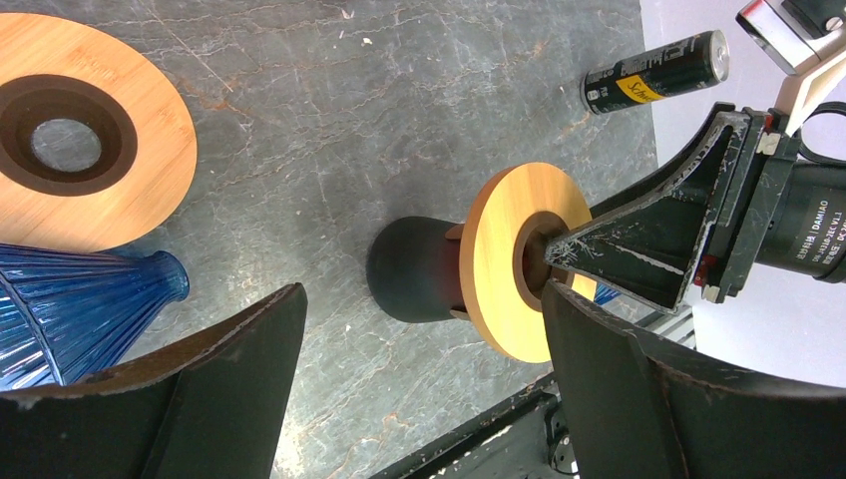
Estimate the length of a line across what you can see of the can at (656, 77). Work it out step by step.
True size: about 5.4 cm
Edges: (648, 52), (663, 98)
Size in the image = sqrt((663 - 648)^2 + (98 - 52)^2) = 48 px
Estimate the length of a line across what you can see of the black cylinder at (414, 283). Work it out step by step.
True size: about 8.5 cm
Edges: (410, 216), (417, 322)
Size in the image = sqrt((417 - 410)^2 + (322 - 216)^2) = 106 px
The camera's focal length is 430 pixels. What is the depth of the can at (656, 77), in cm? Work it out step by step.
Depth = focal length * true size / size in the image = 430 * 5.4 / 48 = 48.4 cm
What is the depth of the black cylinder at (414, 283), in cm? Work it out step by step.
Depth = focal length * true size / size in the image = 430 * 8.5 / 106 = 34.5 cm
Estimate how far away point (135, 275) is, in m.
0.226
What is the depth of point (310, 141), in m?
0.323
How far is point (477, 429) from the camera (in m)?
0.423
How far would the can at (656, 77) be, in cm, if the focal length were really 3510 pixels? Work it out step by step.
Depth = focal length * true size / size in the image = 3510 * 5.4 / 48 = 394.9 cm
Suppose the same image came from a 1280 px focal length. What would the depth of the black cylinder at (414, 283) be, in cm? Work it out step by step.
Depth = focal length * true size / size in the image = 1280 * 8.5 / 106 = 102.6 cm
